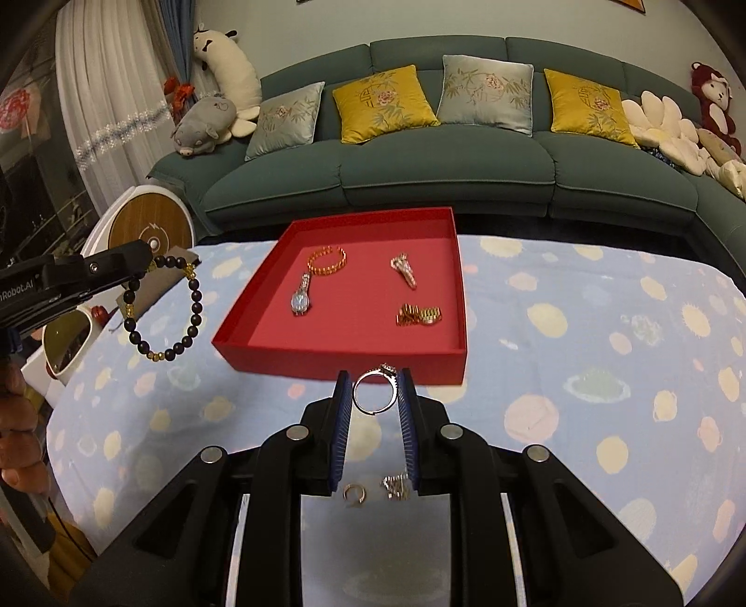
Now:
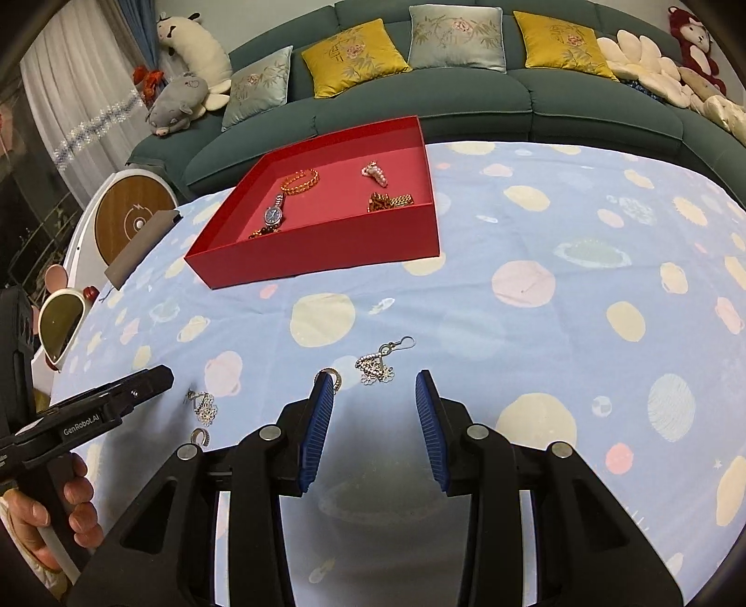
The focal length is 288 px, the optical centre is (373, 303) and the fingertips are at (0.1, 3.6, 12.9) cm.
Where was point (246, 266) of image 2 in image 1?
[273, 363]
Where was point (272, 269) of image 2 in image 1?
[299, 371]
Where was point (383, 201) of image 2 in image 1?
[413, 314]
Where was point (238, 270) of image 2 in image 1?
[264, 363]
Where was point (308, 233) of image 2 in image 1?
[343, 355]
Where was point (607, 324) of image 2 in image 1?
[595, 458]
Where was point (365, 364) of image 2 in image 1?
[388, 484]
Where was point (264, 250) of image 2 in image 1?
[296, 358]
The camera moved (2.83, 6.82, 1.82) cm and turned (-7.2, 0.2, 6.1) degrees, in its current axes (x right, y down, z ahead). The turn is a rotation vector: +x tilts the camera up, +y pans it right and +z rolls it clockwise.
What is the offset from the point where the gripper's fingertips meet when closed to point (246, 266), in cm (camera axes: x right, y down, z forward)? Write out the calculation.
In image 1: (273, 363)
Lens distortion: too large to triangulate
Estimated depth ≈ 24.3 cm
Right of the camera ≈ -11.6 cm
Down from the camera ≈ -3.3 cm
From the fingertips = (right, down, depth) - fingertips = (-11.6, -3.3, 24.3) - (0.1, 3.6, 12.9) = (-11.7, -6.9, 11.4) cm
Would closing now pinch that exact spot? no
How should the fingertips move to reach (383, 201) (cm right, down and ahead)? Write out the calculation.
In image 1: (413, 314)
Lens distortion: too large to triangulate
Estimated depth ≈ 26.2 cm
Right of the camera ≈ 1.0 cm
Down from the camera ≈ -9.7 cm
From the fingertips = (right, down, depth) - fingertips = (1.0, -9.7, 26.2) - (0.1, 3.6, 12.9) = (0.9, -13.3, 13.3) cm
Would closing now pinch that exact spot? no
